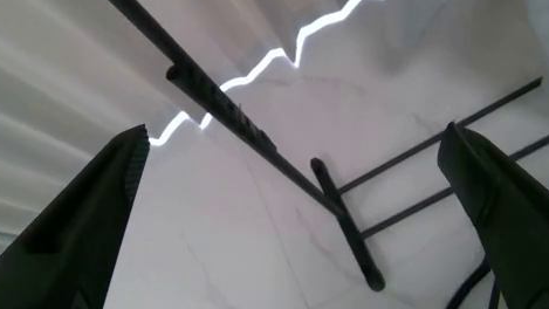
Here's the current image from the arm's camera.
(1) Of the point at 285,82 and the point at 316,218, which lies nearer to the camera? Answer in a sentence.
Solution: Of the point at 285,82 and the point at 316,218, the camera is closer to the point at 316,218.
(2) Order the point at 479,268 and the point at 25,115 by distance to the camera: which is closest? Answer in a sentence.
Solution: Measured from the camera, the closer of the point at 479,268 and the point at 25,115 is the point at 479,268.
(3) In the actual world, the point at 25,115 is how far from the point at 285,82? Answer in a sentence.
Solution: The point at 25,115 and the point at 285,82 are 0.862 m apart.
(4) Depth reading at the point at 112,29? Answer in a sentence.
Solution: The distance from the camera to the point at 112,29 is 1.098 m.
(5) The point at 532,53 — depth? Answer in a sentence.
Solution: From the viewpoint of this photo, the point at 532,53 is 1.043 m away.
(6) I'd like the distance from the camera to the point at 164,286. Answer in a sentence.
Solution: From the viewpoint of this photo, the point at 164,286 is 1.227 m away.
